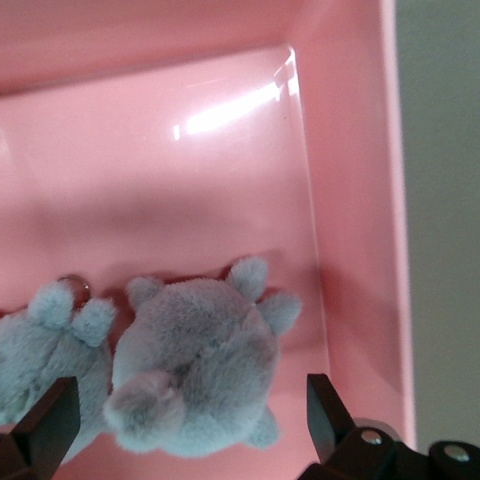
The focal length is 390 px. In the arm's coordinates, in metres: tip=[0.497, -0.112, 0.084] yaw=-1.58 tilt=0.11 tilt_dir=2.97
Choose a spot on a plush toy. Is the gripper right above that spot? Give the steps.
Plush toy: pixel (197, 354)
Spot straight below the gripper: (197, 346)
Gap right in the image ≈ 0.000 m
Gap up in the image ≈ -0.004 m
Image right, in the arm's axes = (cos(yaw), sin(yaw)) = (cos(-1.58), sin(-1.58)) = (-0.009, -1.000)
Image up, in the arm's axes = (-sin(yaw), cos(yaw)) = (1.000, -0.009)
Move = gap right × image right + gap up × image up = 0.000 × (-0.009, -1.000) + (-0.004) × (1.000, -0.009) = (-0.004, 0.000) m
New position = tip + move = (0.497, -0.112) + (-0.004, 0.000) = (0.493, -0.112) m
Length of the move = √((-0.004)² + 0.000²) = 0.004 m
Lined up (within 0.02 m)? 0.004 < 0.02, so yes
